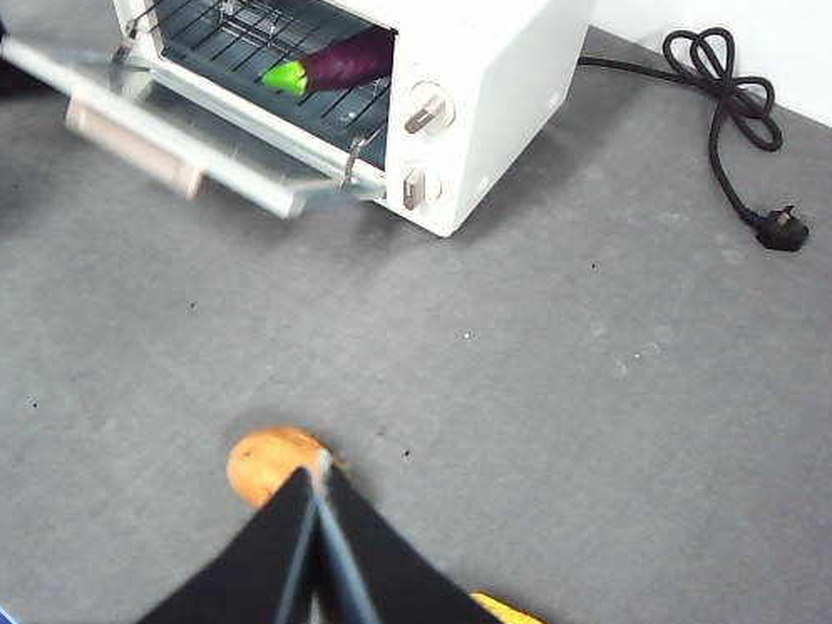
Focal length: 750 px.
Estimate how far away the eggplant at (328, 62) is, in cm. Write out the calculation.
True size ≈ 3.2 cm
Endpoints: (323, 48), (337, 89)
Size in pixels = √((337 - 323)² + (89 - 48)²) = 43 px
Depth = focal length · true size / size in pixels = 750 · 3.2 / 43 = 55.8 cm
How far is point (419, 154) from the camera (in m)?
0.568
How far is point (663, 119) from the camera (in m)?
0.734
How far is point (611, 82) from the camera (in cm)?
76.2
